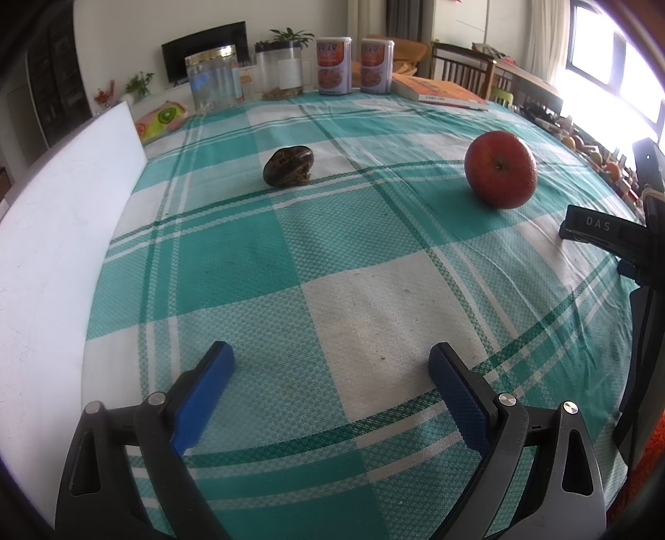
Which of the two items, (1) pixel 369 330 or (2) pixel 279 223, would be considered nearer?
(1) pixel 369 330

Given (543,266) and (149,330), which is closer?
(149,330)

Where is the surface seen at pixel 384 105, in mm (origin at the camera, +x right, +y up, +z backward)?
(90, 278, -348)

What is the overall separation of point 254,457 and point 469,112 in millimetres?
575

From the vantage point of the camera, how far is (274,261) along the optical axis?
5.74 inches

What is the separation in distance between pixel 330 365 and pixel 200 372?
0.183ft

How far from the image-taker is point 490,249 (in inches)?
5.95

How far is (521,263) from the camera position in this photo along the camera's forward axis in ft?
0.470

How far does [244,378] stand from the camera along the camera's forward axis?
105 mm

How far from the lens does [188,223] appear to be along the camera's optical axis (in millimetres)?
171

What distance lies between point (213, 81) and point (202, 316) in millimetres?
413

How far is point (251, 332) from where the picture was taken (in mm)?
119

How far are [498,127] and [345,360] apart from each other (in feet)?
1.581

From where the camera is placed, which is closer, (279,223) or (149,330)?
(149,330)

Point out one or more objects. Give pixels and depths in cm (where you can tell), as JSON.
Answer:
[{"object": "book", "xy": [438, 92], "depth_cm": 37.9}, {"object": "green-and-white checked tablecloth", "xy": [332, 266], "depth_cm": 14.3}, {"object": "white board", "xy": [54, 233]}, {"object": "clear jar", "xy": [212, 78]}]

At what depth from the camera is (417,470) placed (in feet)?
0.256

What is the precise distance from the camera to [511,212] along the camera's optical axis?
17.9 cm

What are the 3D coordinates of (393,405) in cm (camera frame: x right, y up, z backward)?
(2.7, -5.5, -9.7)
